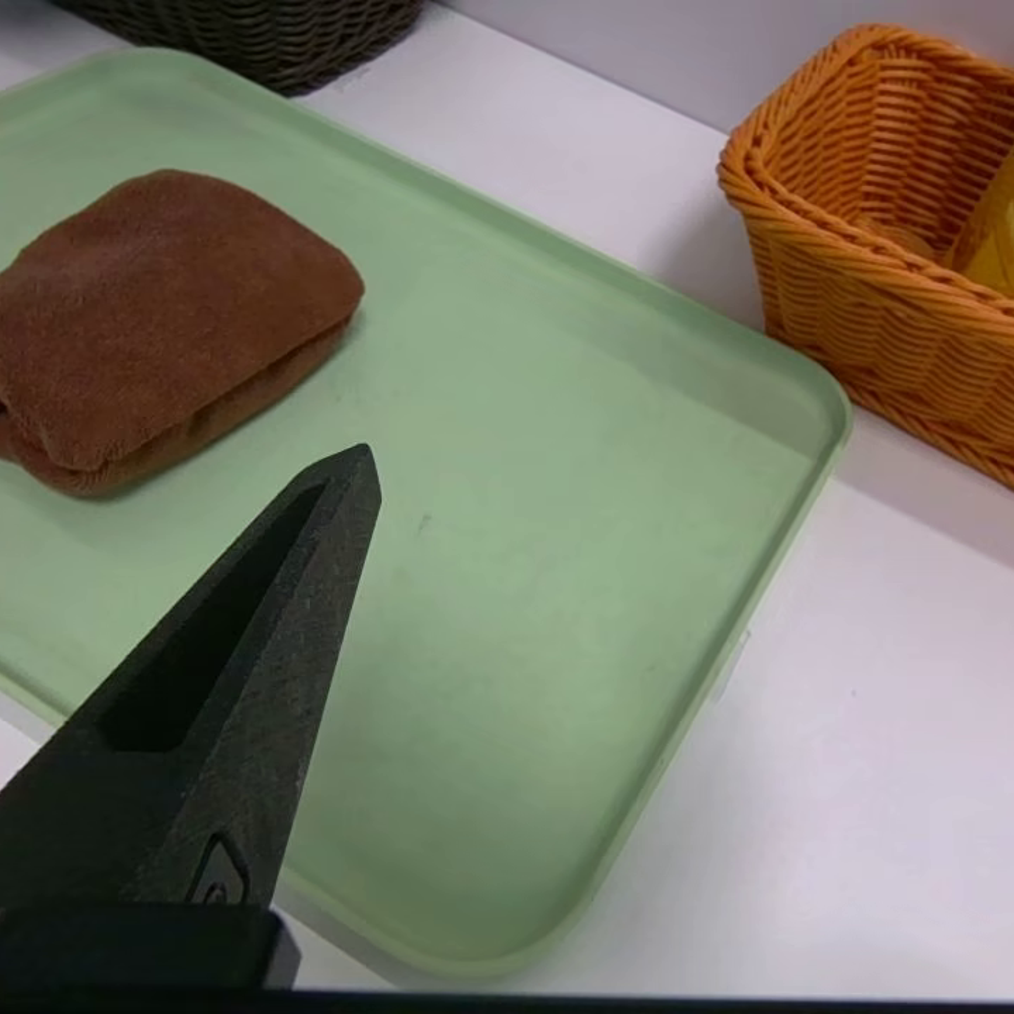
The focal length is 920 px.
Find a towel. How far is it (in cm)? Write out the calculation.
Pixel: (130, 316)
Endpoints: (60, 223), (199, 450)
Size in the image = sqrt((199 - 60)^2 + (450 - 223)^2) = 266 px
Actual size ≈ 8.4 cm
Distance = focal length * actual size / size in the image = 920 * 8.4 / 266 = 29.1 cm
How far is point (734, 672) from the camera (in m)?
0.293
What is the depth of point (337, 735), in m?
0.253
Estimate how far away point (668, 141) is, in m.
0.494
